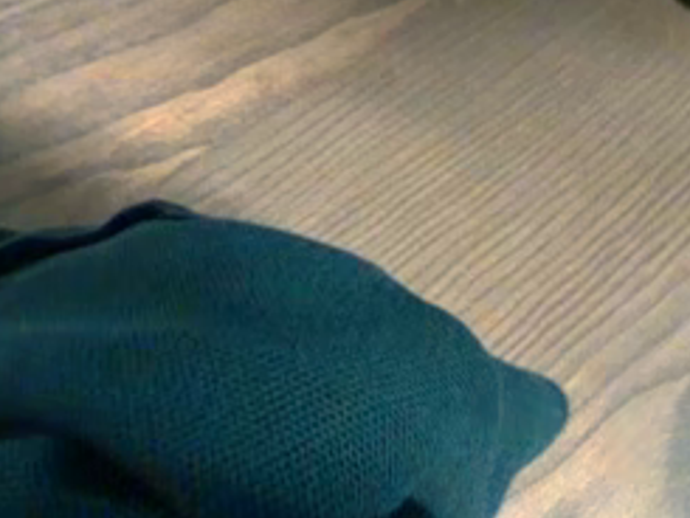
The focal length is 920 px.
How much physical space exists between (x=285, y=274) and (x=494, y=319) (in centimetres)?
24.7

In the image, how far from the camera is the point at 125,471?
0.094m

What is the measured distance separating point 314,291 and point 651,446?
0.279m

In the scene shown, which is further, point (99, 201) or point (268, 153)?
point (268, 153)

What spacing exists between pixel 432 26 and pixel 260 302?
303 millimetres

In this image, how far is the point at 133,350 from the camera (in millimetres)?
98

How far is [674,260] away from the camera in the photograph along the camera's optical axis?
0.387 metres

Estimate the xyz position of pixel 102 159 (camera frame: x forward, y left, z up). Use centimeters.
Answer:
(31.5, 8.5, 3.5)

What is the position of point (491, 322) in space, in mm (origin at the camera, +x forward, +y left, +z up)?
(346, -54, -23)

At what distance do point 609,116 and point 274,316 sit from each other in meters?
0.330

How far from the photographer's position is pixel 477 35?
15.50 inches

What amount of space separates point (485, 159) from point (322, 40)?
8.1 centimetres

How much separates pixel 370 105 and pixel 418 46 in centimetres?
3.9

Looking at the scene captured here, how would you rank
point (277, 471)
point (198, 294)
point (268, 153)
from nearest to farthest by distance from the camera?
point (277, 471)
point (198, 294)
point (268, 153)

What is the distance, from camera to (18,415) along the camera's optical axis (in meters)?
0.102

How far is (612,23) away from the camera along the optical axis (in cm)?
42.4

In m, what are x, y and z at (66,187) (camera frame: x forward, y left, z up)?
(0.307, 0.096, 0.025)

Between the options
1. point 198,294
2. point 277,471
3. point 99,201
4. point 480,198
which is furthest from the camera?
point 480,198

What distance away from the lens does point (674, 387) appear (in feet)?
1.196

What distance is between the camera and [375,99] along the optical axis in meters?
0.363

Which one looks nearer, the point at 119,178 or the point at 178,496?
the point at 178,496

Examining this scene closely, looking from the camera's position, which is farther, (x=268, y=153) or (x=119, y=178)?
(x=268, y=153)

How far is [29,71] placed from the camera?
0.316 metres
